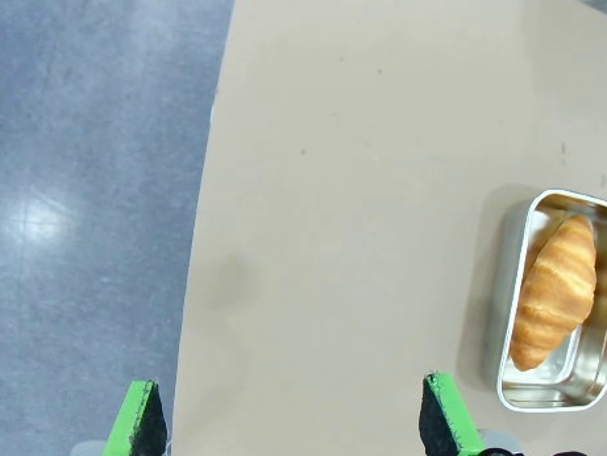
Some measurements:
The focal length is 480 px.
Work out how far the point at (88, 245) is from the camera's viewpoint. 47.4 inches
How far does the point at (11, 40) lie from the point of view of this shot? 46.3 inches
Out of the point at (493, 215) and the point at (144, 11), which is closer in? the point at (493, 215)
Out of the point at (381, 322) and the point at (55, 331), which is closer in? the point at (381, 322)
Find the real distance, not the image one, between the point at (129, 243) and the point at (55, 331). 13.3 inches
From this vantage point, how far off is the point at (129, 243)? 47.9 inches
Please determine how far apart the point at (381, 322) and the point at (11, 40) are. 54.7 inches
